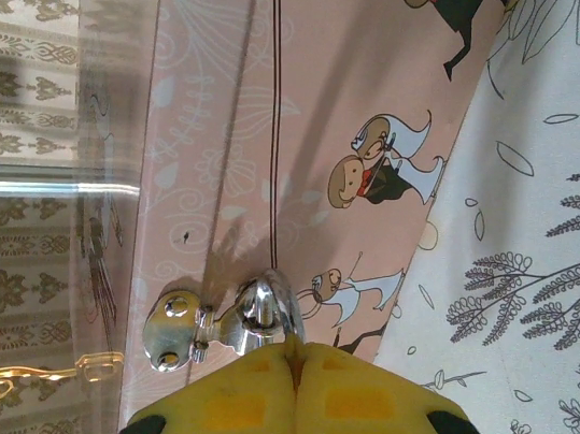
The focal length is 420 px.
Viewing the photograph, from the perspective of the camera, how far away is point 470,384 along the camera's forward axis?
11.7 cm

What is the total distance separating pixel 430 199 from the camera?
0.12m

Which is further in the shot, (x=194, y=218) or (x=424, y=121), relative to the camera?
(x=424, y=121)

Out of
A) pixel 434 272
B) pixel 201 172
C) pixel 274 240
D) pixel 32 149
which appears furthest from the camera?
pixel 32 149

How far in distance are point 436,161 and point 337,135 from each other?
4.0 cm

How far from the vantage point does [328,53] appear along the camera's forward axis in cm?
8.1

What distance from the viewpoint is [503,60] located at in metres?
0.11

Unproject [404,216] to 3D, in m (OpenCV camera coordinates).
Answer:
(0.033, 0.000, 0.122)

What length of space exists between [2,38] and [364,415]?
21.50 inches

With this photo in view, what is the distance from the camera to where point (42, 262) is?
0.67m

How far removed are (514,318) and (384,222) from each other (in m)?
0.04

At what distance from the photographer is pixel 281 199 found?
0.303ft

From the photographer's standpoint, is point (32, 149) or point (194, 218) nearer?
point (194, 218)

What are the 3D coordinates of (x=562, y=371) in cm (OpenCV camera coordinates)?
(6.3, 3.5, 9.6)

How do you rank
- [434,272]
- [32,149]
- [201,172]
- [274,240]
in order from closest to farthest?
[201,172], [274,240], [434,272], [32,149]

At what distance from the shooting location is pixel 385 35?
0.09 meters

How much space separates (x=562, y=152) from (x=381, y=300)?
68 millimetres

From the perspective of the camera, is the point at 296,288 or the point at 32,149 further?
the point at 32,149

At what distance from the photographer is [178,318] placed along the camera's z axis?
0.09m

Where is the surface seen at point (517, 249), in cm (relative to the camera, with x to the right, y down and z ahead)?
(5.7, 0.8, 10.5)

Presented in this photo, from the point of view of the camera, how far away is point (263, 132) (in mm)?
81

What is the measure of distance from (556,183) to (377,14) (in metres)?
0.06

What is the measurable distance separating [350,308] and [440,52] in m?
0.08
